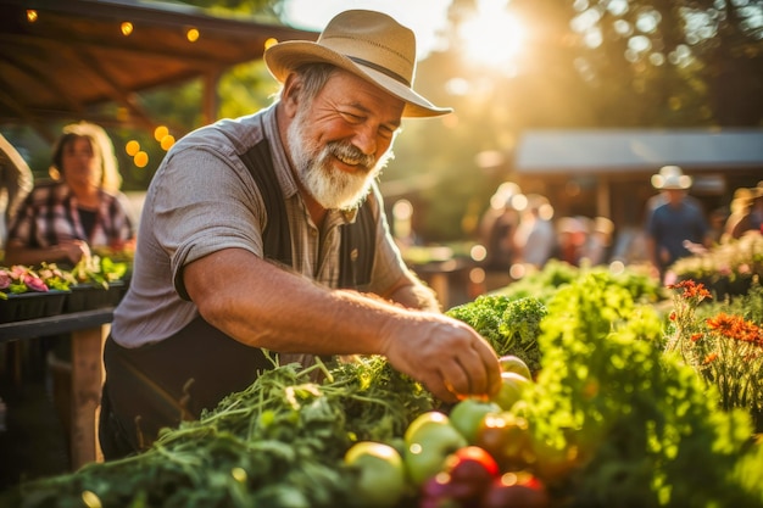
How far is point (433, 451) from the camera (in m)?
1.258
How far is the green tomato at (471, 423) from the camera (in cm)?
137.9
